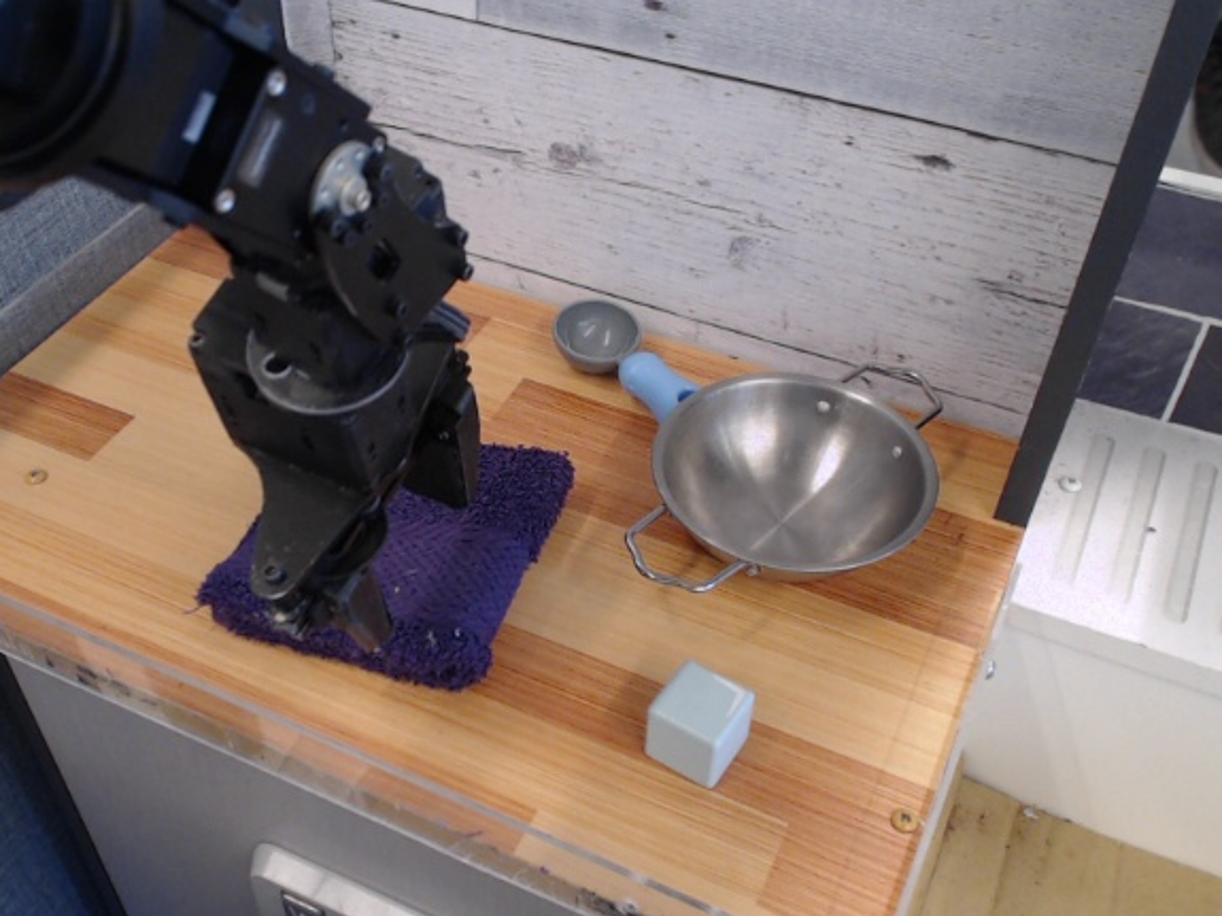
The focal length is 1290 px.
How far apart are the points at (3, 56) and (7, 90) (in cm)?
0.4
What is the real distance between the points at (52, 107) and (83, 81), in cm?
0.6
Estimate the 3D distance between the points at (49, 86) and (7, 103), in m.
0.007
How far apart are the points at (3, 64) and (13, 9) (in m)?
0.007
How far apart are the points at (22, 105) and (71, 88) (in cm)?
0.7
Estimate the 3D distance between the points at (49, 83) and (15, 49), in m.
0.006
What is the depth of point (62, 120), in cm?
17.8
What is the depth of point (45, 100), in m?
0.173
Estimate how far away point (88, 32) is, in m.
0.171
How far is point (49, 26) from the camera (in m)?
0.172
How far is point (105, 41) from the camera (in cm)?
17.4
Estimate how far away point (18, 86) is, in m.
0.171
